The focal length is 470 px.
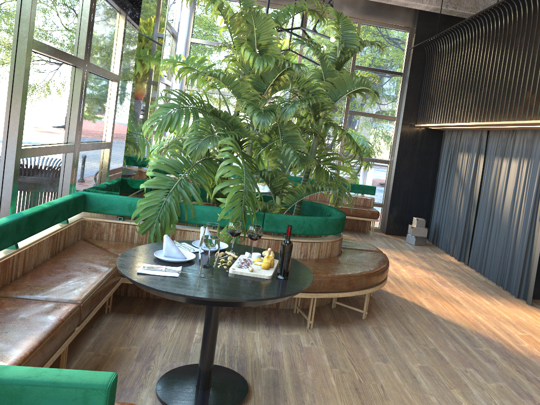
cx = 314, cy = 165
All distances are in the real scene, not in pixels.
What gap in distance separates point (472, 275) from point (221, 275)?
4781 mm

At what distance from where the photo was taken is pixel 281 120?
13.7ft

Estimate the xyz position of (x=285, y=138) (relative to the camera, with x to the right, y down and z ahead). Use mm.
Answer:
(-286, -261, 4586)

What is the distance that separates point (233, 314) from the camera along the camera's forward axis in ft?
12.9

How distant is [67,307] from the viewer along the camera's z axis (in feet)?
8.22

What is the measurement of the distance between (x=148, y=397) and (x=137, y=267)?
764 mm

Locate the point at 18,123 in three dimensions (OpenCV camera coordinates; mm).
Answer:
(-1847, -261, 2916)

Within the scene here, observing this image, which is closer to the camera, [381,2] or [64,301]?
[64,301]

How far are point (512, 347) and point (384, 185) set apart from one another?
15.9 ft

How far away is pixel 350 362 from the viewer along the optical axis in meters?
3.34

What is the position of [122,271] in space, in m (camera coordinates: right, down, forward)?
(-0.97, 0.54, 2.35)

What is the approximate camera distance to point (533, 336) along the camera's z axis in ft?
14.4

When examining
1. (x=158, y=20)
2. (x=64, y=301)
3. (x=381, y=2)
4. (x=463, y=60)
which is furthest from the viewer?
(x=381, y=2)

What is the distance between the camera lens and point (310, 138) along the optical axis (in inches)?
192

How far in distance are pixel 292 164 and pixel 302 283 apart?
1648 millimetres

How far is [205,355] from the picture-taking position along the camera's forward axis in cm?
269

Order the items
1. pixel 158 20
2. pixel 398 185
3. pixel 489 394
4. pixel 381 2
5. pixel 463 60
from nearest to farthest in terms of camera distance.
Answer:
pixel 489 394 → pixel 158 20 → pixel 463 60 → pixel 381 2 → pixel 398 185

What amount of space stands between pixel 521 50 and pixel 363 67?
11.2ft

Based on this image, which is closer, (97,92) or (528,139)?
(97,92)

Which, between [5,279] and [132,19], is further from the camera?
[132,19]

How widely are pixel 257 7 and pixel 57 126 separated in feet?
7.37

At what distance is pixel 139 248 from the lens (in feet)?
9.22

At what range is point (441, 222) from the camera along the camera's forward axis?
26.3 ft
